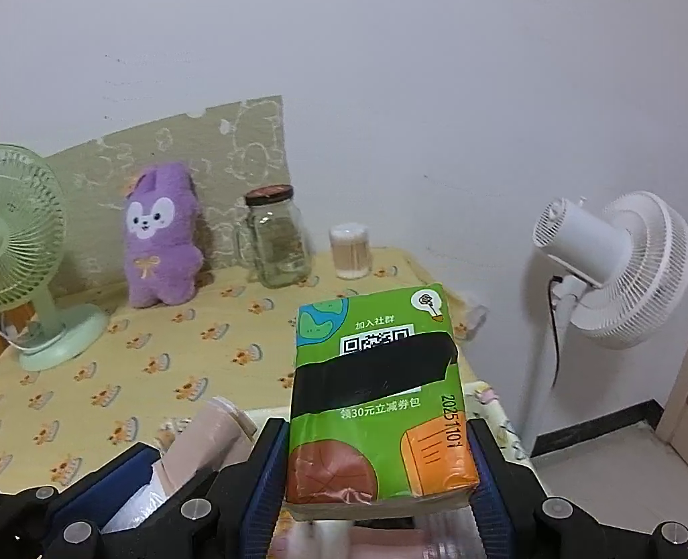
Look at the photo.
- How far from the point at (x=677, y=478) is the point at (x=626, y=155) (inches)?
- 38.2 inches
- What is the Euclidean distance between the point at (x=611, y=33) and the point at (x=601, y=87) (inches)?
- 5.0 inches
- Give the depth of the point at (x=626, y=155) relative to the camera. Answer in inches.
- 27.4 inches
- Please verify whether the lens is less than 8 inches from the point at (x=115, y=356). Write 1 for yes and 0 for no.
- 0
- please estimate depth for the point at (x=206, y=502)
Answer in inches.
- 2.9 inches
